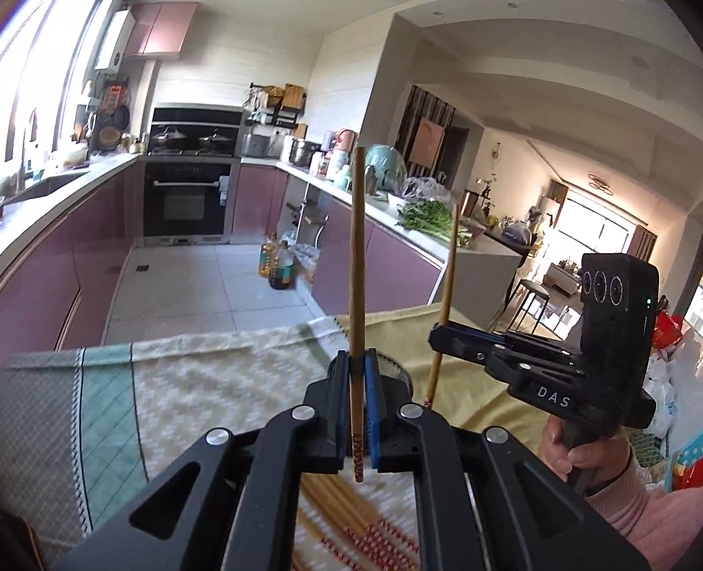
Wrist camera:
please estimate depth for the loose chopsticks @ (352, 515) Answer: The loose chopsticks @ (352, 515) sits about 20.9cm away.
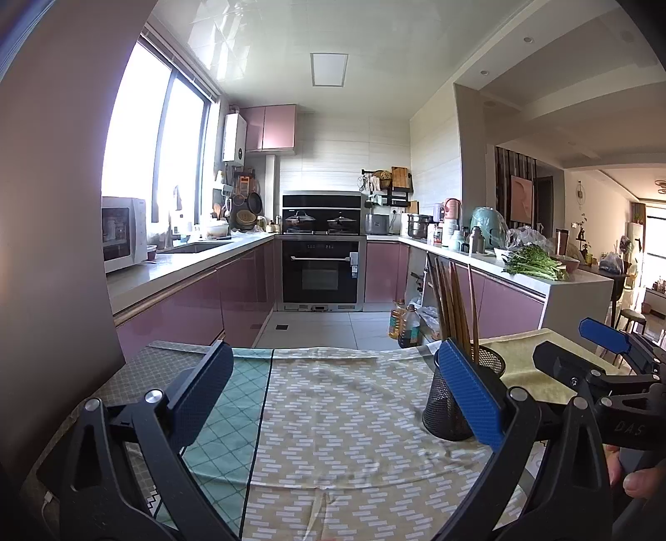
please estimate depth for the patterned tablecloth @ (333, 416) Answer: The patterned tablecloth @ (333, 416) sits about 30.2cm away.
